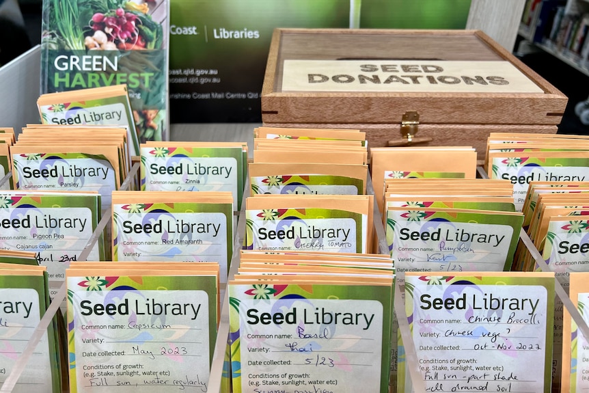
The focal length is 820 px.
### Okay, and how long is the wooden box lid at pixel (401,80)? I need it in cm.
That's around 28.5 centimeters.

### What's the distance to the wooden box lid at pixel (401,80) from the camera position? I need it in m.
0.778 meters.

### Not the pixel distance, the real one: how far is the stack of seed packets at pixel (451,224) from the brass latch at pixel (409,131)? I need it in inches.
Close to 7.2 inches.

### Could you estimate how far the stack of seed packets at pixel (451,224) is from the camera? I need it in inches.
23.4 inches from the camera.

